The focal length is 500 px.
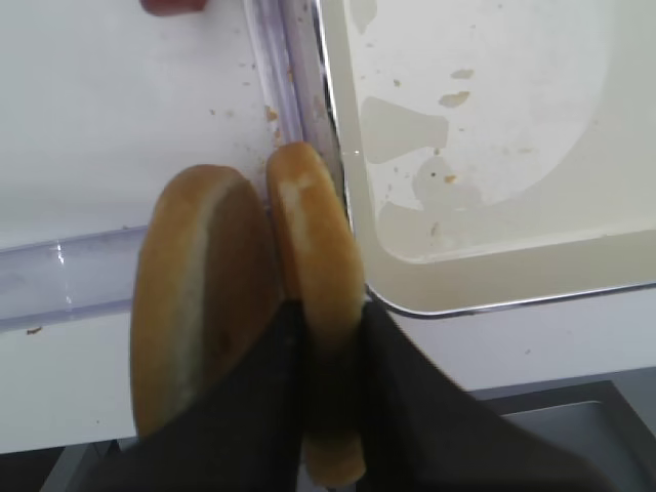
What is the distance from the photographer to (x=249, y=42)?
173 mm

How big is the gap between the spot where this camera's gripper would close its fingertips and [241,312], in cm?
3.4

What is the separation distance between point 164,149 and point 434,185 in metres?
0.102

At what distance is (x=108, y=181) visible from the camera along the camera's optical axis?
7.46 inches

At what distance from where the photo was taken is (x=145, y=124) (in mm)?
182

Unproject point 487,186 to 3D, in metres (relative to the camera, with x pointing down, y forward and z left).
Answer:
(-0.014, 0.193, -0.060)

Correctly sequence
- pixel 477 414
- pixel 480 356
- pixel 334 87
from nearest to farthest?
pixel 477 414
pixel 334 87
pixel 480 356

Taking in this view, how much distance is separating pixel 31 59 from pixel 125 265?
0.081m

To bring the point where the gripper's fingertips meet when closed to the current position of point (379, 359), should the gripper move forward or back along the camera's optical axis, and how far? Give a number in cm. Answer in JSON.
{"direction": "back", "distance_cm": 3.3}

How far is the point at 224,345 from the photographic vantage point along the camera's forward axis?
0.421 ft

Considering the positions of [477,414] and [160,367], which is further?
[160,367]

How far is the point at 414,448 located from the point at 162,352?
0.064m

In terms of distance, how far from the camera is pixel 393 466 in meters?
0.069

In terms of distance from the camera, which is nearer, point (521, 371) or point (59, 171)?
point (59, 171)

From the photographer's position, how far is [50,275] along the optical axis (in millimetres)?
203

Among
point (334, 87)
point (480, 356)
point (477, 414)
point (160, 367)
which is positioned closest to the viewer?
point (477, 414)

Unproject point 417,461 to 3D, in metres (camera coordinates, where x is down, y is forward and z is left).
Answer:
(0.027, 0.057, -0.010)

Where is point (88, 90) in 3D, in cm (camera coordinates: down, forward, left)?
(-4.6, 17.7, 8.4)

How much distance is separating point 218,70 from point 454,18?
0.270ft

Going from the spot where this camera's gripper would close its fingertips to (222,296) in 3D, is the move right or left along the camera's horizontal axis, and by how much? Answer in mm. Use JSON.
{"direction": "left", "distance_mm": 28}

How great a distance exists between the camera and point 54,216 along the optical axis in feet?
0.636

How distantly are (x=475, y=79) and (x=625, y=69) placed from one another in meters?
0.053

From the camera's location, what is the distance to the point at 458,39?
17.2cm

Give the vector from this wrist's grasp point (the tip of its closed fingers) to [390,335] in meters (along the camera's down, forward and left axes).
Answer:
(-0.006, -0.024, -0.011)

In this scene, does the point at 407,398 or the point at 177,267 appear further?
the point at 177,267

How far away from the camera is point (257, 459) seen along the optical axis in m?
0.058

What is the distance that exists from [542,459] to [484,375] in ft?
0.605
